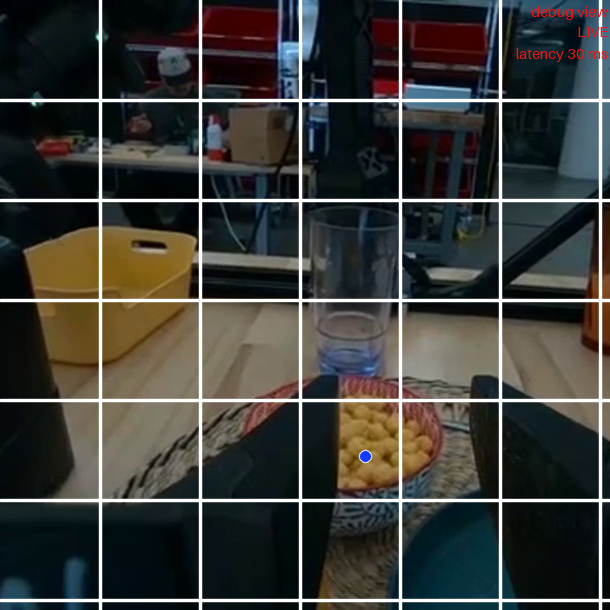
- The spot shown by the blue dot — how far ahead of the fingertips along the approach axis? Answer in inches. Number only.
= 6.4
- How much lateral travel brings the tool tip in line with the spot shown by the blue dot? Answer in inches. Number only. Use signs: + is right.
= -0.4
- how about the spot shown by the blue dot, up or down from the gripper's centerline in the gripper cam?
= down
